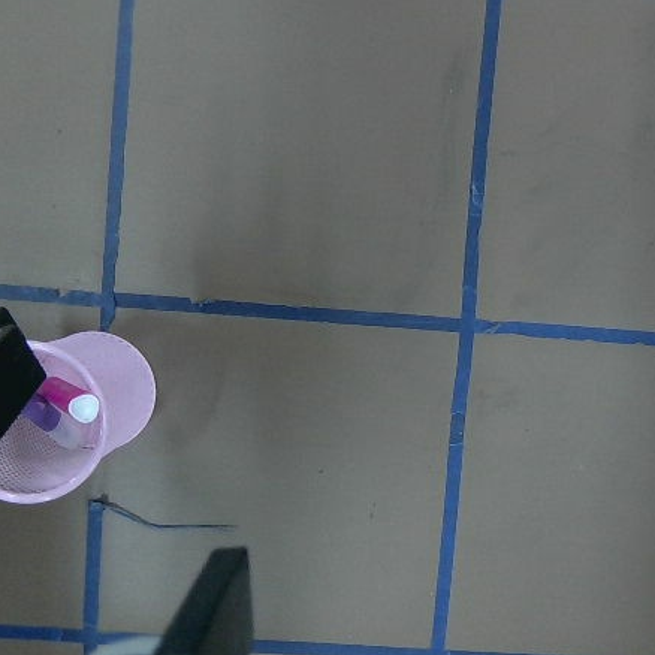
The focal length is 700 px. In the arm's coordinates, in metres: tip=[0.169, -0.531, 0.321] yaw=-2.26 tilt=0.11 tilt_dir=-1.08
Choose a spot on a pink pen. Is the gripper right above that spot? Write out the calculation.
Pink pen: at (65, 395)
Spot straight below the gripper: (404, 390)
Error right in the picture ≈ -0.193 m
Error up in the picture ≈ 0.014 m
Picture right, in the arm's axes = (cos(yaw), sin(yaw)) = (cos(-2.26), sin(-2.26)) = (-0.636, -0.772)
Picture up, in the arm's axes = (-sin(yaw), cos(yaw)) = (0.772, -0.636)
Move = error right · picture right + error up · picture up = -0.193 · (-0.636, -0.772) + 0.014 · (0.772, -0.636) = (0.134, 0.140) m
New position = tip + move = (0.169, -0.531) + (0.134, 0.140) = (0.303, -0.391) m
Length of the move = √(0.134² + 0.140²) = 0.194 m
Lined up (within 0.02 m)? 0.194 ≥ 0.02, so no
